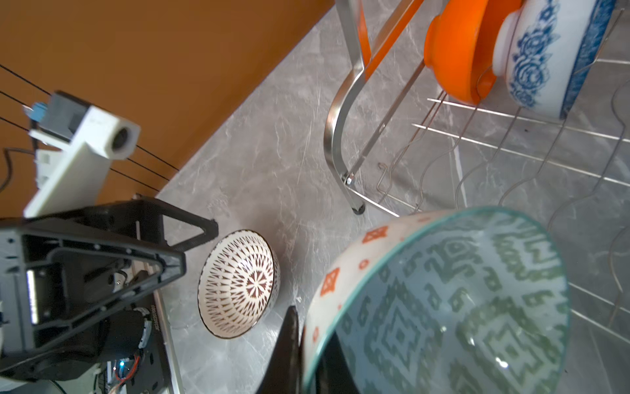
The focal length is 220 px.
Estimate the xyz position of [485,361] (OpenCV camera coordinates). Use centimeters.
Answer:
(8.9, 7.9, 11.0)

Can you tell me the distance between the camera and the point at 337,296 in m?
0.064

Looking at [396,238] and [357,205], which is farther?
[357,205]

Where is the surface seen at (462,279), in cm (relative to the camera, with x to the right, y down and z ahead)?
(8.1, 4.3, 11.5)

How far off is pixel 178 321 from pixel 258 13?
590 mm

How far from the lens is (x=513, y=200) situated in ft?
0.763

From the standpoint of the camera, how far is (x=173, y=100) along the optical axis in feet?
1.599

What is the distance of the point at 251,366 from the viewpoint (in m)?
0.276

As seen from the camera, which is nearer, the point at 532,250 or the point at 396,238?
the point at 396,238

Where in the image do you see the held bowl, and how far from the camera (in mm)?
[443,299], 122 mm

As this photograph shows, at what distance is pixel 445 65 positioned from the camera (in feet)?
0.681

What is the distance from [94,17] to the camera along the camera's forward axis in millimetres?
360

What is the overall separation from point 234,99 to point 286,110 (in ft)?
0.660

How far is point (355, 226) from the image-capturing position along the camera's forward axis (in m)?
0.291

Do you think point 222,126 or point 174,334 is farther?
point 222,126

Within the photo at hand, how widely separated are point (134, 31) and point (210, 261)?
0.411 m

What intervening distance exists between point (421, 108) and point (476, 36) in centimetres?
14.6

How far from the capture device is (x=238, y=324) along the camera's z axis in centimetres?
26.8
